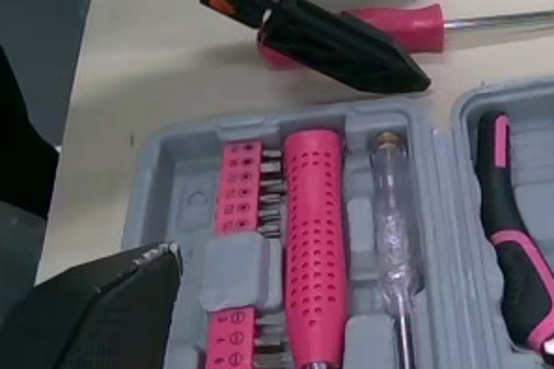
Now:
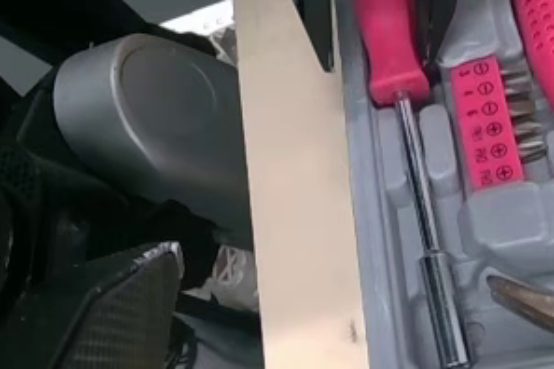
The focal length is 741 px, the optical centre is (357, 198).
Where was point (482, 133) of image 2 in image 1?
out of view
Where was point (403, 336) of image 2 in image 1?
out of view
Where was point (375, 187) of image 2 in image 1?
out of view
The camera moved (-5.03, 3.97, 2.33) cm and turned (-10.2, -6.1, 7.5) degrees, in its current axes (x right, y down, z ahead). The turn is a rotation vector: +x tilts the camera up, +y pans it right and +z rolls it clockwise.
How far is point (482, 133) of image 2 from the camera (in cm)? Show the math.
In image 1: out of view, so can't triangulate
Depth ≈ 22.6 cm
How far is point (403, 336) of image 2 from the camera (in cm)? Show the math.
In image 1: out of view, so can't triangulate
Depth ≈ 20.6 cm
